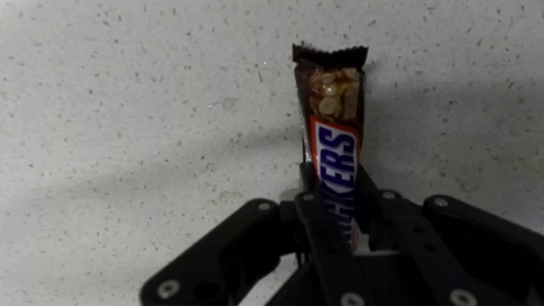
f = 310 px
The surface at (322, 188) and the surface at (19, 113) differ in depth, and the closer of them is the surface at (322, 188).
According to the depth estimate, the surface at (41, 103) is nineteen centimetres from the camera.
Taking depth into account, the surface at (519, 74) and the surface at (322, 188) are thirteen centimetres apart.
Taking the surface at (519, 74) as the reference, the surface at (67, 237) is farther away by five centimetres.
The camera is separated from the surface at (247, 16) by sixteen centimetres.
